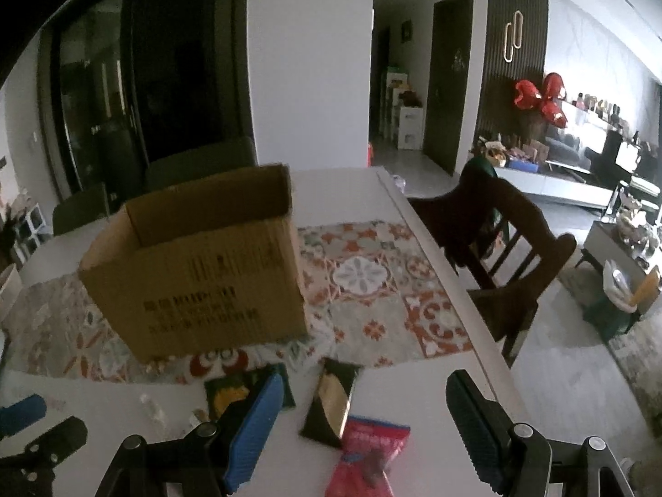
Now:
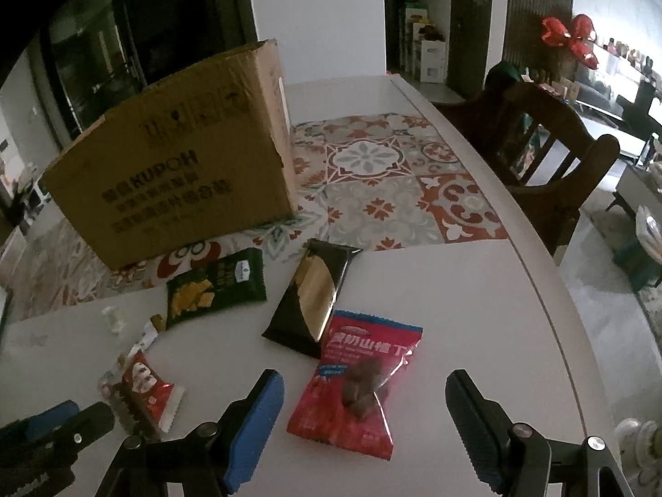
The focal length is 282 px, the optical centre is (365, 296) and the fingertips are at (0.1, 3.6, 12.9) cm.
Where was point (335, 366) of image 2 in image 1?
[354, 455]
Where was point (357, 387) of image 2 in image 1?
[369, 467]
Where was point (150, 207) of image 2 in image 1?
[188, 320]
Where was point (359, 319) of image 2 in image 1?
[367, 422]
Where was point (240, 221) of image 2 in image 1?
[263, 336]
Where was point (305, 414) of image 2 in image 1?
[337, 486]
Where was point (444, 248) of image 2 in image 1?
[424, 363]
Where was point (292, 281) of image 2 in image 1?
[316, 394]
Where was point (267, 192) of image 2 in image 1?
[288, 319]
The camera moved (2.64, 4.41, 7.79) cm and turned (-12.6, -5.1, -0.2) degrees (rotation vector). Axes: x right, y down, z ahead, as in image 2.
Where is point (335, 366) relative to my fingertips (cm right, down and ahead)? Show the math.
Same point in image 1: (354, 455)
Lens distortion: large, but it has little effect on this depth
With the camera's turn undone = (354, 455) rotated by (12.6, 5.1, 0.2) degrees = (379, 381)
Parallax in x = 379 − 335 = 44 px
Pixels from centre = 379 − 365 = 14 px
Depth = (focal length × move right − pixels from centre × move ahead) / parallax = (282 × 2.64 − 14 × 7.79) / 44 = (744.48 − 109.06) / 44 = 635.42 / 44 = 14.4 cm
Right of the camera = (x − centre x) × depth / focal length = (335 − 365) × 14.4 / 282 = -1.5 cm
Down from the camera = (y − centre y) × depth / focal length = (366 − 296) × 14.4 / 282 = 3.6 cm
Offset = (right, down, depth) − fingertips = (-1.5, 3.6, 14.4) − (0.1, 3.6, 12.9) = (-1.6, 0.0, 1.5) cm
Between the fingers? maybe
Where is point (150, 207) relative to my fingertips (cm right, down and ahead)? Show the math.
Same point in image 1: (188, 320)
Lens distortion: too large to triangulate
Depth ≈ 17.6 cm
Right of the camera ≈ -17.9 cm
Down from the camera ≈ -7.5 cm
Offset = (right, down, depth) − fingertips = (-17.9, -7.5, 17.6) − (0.1, 3.6, 12.9) = (-18.0, -11.1, 4.7) cm
Between the fingers? no
